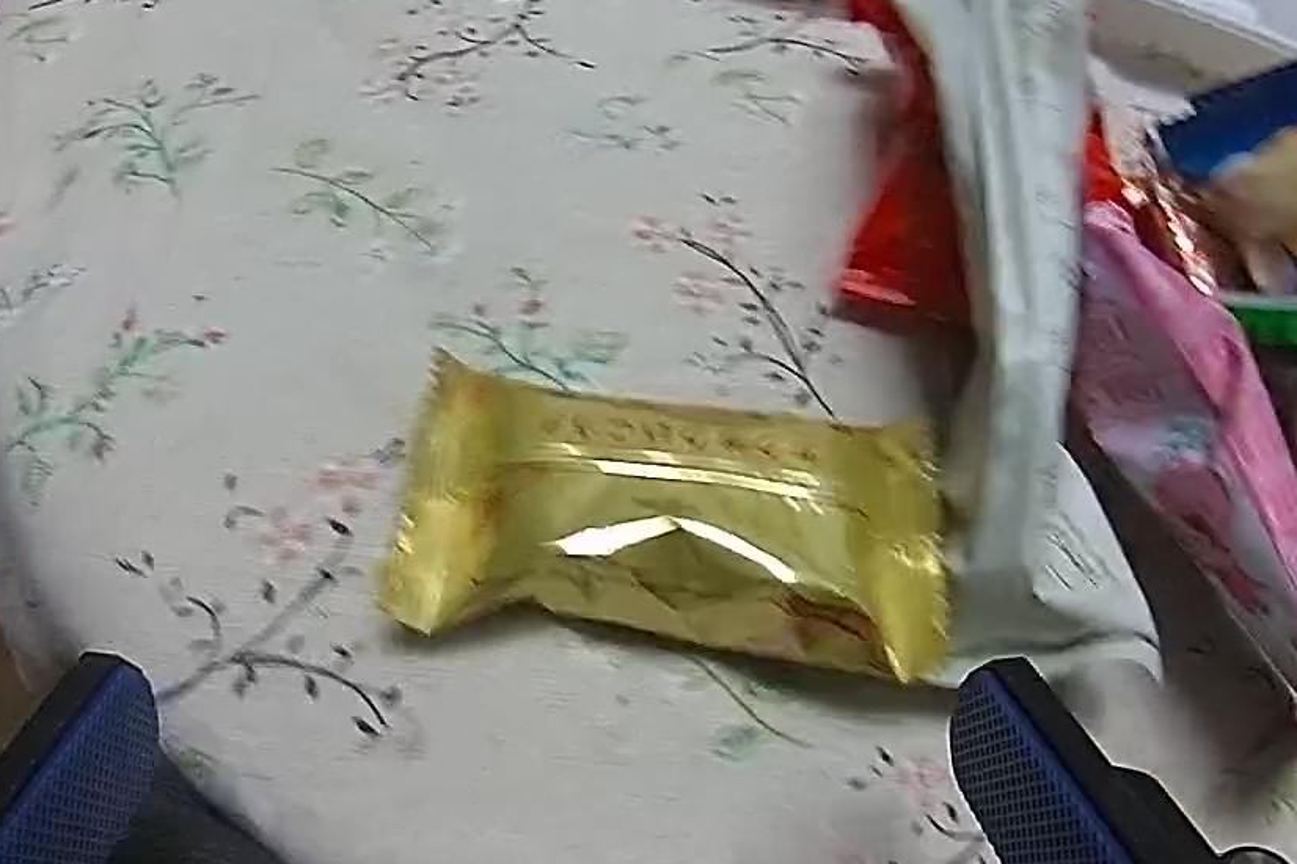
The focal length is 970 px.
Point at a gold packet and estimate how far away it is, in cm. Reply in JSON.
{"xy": [778, 536], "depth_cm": 14.6}
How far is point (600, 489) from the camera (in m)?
0.151
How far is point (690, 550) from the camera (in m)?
0.145
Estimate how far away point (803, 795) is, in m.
0.143
